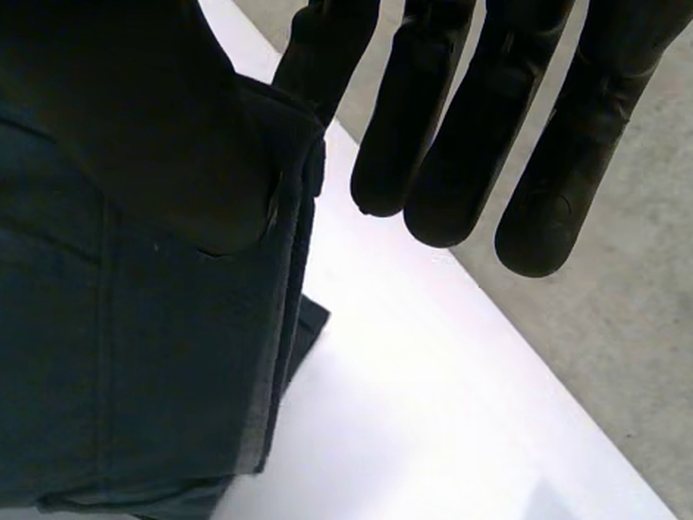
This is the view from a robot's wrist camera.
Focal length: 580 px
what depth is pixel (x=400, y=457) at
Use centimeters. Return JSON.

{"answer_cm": 39.4}

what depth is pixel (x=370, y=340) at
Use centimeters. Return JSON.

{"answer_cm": 47.0}

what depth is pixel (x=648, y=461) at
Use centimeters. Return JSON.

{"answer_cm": 60.7}

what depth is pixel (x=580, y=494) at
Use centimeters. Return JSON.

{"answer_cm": 50.3}

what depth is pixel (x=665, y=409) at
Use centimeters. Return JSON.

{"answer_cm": 59.2}

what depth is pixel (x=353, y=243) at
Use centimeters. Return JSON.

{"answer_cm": 56.7}

